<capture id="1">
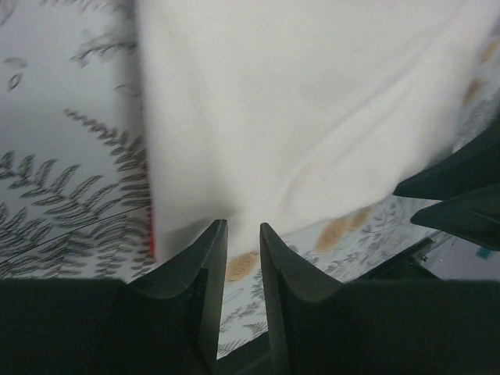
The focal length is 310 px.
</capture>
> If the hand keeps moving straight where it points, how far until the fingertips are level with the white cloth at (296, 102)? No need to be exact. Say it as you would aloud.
seven centimetres
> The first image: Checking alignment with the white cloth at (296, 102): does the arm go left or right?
right
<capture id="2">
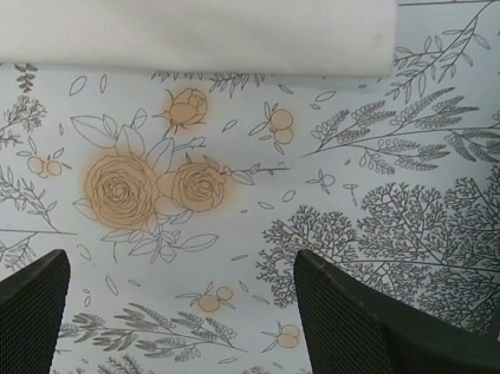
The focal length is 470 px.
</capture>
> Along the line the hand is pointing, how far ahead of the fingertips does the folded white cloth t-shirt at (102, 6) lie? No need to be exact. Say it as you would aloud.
twelve centimetres
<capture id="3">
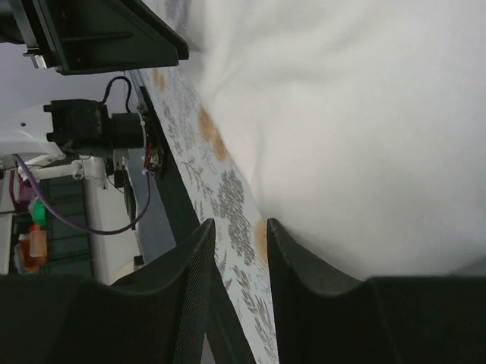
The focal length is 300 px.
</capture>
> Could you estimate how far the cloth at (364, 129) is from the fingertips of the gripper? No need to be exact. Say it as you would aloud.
seven centimetres
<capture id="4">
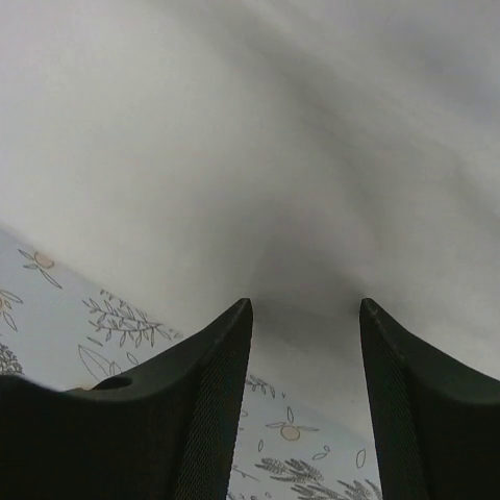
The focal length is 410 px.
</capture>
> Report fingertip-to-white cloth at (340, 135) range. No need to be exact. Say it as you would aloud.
six centimetres
